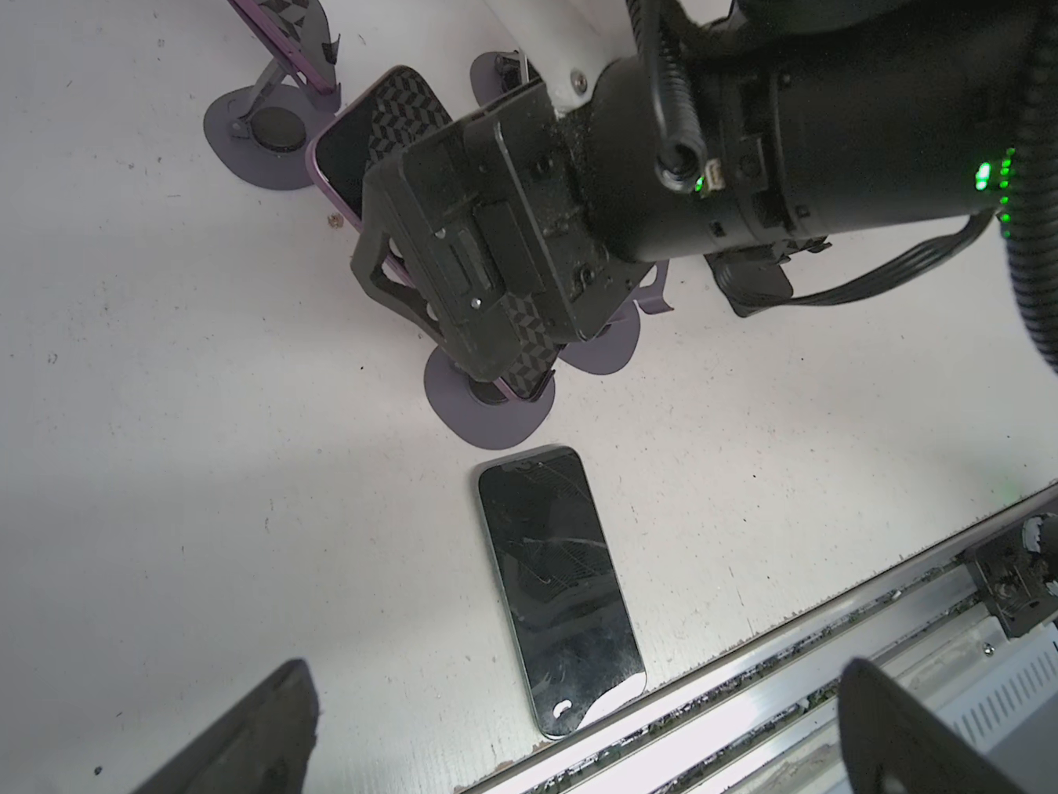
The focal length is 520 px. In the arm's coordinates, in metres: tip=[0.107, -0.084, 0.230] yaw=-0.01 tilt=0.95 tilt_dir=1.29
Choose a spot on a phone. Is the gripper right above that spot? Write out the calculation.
Phone: pixel (569, 618)
Going straight down, the gripper lands at: (415, 647)
Error right in the picture ≈ 0.088 m
Error up in the picture ≈ 0.014 m
Picture right, in the arm's axes = (cos(yaw), sin(yaw)) = (cos(-0.01), sin(-0.01)) = (1.000, -0.010)
Picture up, in the arm's axes = (-sin(yaw), cos(yaw)) = (0.010, 1.000)
Move = error right · picture right + error up · picture up = 0.088 · (1.000, -0.010) + 0.014 · (0.010, 1.000) = (0.088, 0.013) m
New position = tip + move = (0.107, -0.084) + (0.088, 0.013) = (0.195, -0.071) m
Length of the move = √(0.088² + 0.013²) = 0.089 m
Lined up (within 0.02 m)? 0.089 ≥ 0.02, so no
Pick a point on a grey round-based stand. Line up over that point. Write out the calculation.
Grey round-based stand: pixel (490, 418)
Going straight down, the gripper lands at: (415, 647)
Error right in the picture ≈ 0.036 m
Error up in the picture ≈ 0.125 m
Picture right, in the arm's axes = (cos(yaw), sin(yaw)) = (cos(-0.01), sin(-0.01)) = (1.000, -0.010)
Picture up, in the arm's axes = (-sin(yaw), cos(yaw)) = (0.010, 1.000)
Move = error right · picture right + error up · picture up = 0.036 · (1.000, -0.010) + 0.125 · (0.010, 1.000) = (0.037, 0.125) m
New position = tip + move = (0.107, -0.084) + (0.037, 0.125) = (0.144, 0.041) m
Length of the move = √(0.037² + 0.125²) = 0.130 m
Lined up to begin with (within 0.02 m)? 0.130 ≥ 0.02, so no
